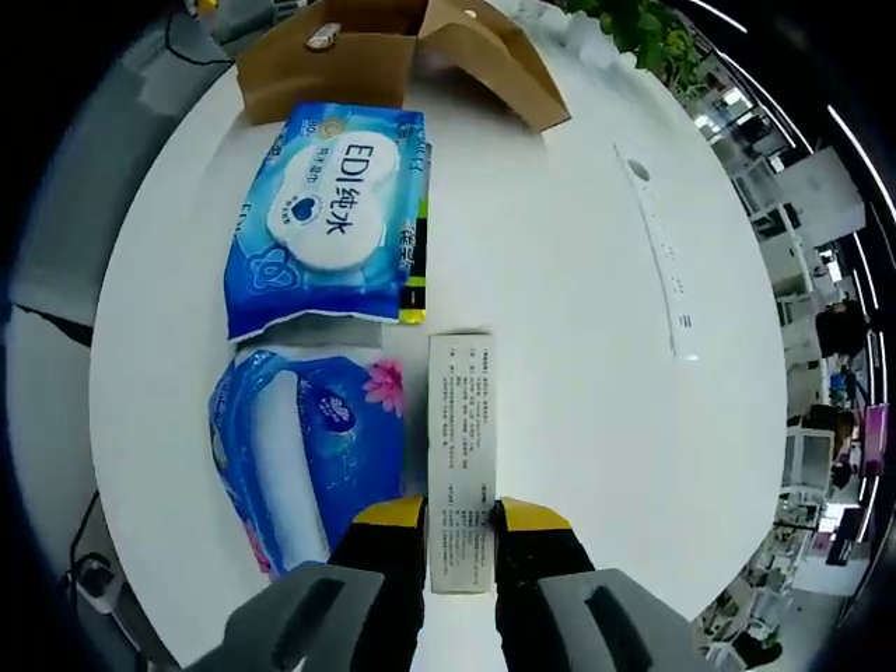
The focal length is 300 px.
I'd like to know the width of the narrow white printed carton.
(a) 0.007 metres (b) 0.056 metres (c) 0.013 metres (d) 0.027 metres
(d) 0.027 metres

In this picture, how far from the camera is the wipes pack at [329, 217]?
(a) 0.139 metres (b) 0.026 metres (c) 0.080 metres (d) 0.046 metres
(a) 0.139 metres

Checking: how far is the tissue pack at [308, 448] from my camera right now?
(a) 0.167 metres (b) 0.098 metres
(b) 0.098 metres

